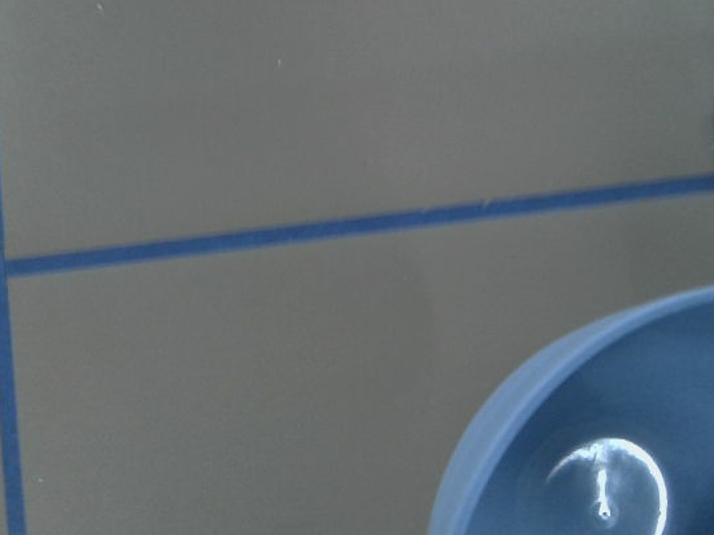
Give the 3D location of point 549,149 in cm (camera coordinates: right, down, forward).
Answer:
(10.2, -6.3, 32.3)

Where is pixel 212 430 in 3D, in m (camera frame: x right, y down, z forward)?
(-0.075, 0.085, 0.325)

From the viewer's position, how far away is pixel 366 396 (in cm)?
32.3

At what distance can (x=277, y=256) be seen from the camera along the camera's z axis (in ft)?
1.073

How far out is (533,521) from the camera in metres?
0.197

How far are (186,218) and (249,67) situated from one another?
0.288 ft

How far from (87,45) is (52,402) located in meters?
0.191

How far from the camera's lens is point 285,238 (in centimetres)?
32.7

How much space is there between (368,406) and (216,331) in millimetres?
89

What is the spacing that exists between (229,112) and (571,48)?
186 millimetres

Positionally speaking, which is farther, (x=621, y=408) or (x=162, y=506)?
(x=162, y=506)

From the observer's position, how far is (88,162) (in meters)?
0.333

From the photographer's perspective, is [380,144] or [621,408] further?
[380,144]

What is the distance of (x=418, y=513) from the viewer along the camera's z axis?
32.0 centimetres

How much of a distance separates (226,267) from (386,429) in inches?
4.68

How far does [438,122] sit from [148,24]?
16.5 cm

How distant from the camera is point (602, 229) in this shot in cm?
32.0

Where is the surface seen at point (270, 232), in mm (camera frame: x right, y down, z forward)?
(-46, -18, 327)

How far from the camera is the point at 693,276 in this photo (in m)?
0.317

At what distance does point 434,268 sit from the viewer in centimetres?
32.3

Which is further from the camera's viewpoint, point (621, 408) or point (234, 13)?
point (234, 13)
